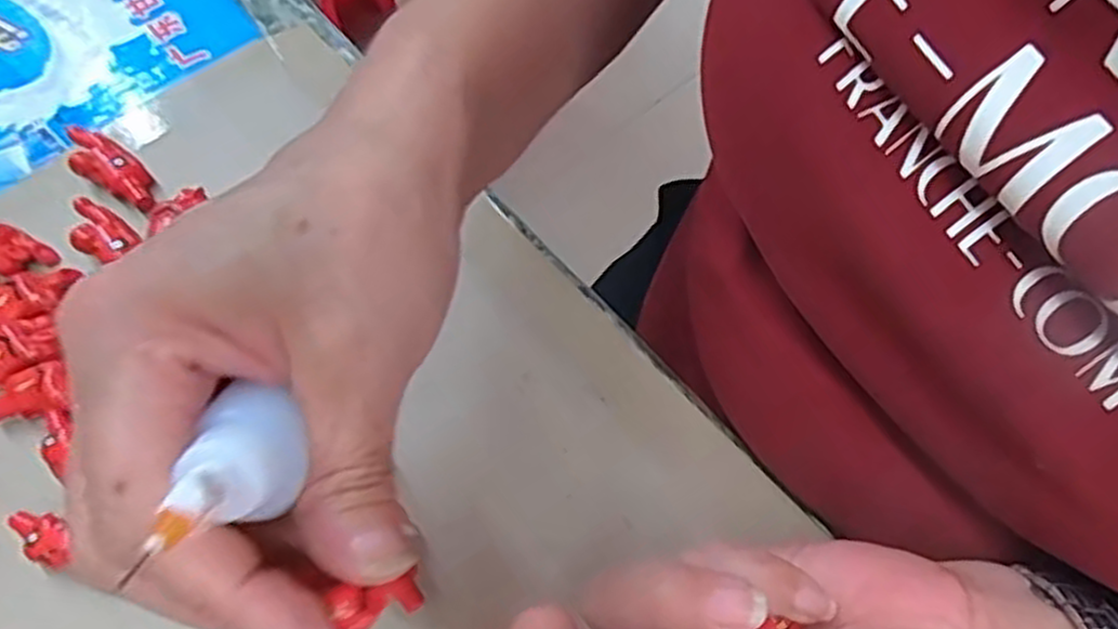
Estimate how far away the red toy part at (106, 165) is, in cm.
32.3
